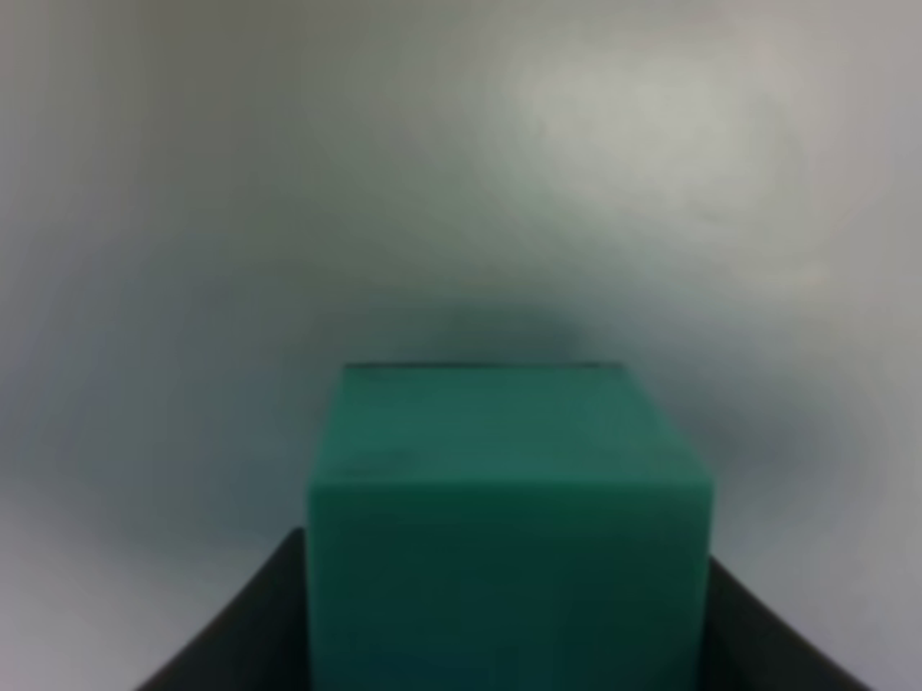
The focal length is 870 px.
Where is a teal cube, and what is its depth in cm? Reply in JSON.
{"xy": [509, 533], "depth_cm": 8.9}
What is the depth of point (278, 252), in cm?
13.4
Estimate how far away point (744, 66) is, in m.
0.125
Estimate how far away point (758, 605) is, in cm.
9.9
